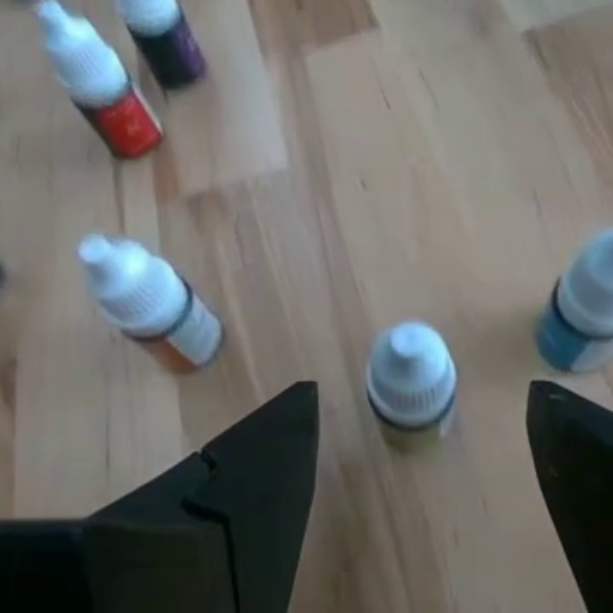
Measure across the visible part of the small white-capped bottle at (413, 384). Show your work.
Real size ≈ 1.7 cm
Edge pixels: (366, 384), (455, 384)
Size in the image = 455 - 366 = 89 px
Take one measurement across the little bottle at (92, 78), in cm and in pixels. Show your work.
Real size ≈ 1.7 cm
Edge pixels: (69, 93), (120, 61)
Size in the image = √((120 - 69)² + (93 - 61)²) = 60 px
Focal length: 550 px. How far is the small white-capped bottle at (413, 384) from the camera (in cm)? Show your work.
Depth = focal length · real size / size in the image = 550 · 1.7 / 89 = 10.5 cm
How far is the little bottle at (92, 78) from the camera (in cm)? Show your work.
Depth = focal length · real size / size in the image = 550 · 1.7 / 60 = 15.6 cm
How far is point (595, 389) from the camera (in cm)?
13.5
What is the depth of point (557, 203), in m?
0.159
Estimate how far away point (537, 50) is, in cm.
18.7
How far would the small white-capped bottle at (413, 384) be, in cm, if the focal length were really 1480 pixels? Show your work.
Depth = focal length · real size / size in the image = 1480 · 1.7 / 89 = 28.3 cm
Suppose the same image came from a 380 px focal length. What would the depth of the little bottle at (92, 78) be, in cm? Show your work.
Depth = focal length · real size / size in the image = 380 · 1.7 / 60 = 10.8 cm
